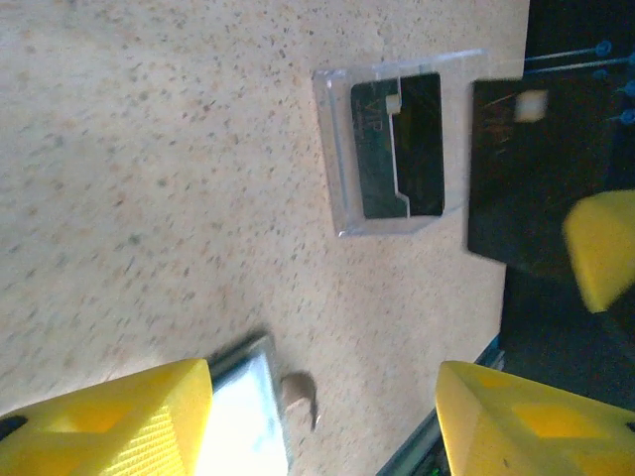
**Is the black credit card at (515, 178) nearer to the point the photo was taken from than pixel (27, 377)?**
No.

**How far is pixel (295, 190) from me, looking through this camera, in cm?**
22.7 cm.

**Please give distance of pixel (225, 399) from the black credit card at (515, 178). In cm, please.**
16.9 cm.

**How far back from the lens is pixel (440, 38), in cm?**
34.3 cm.

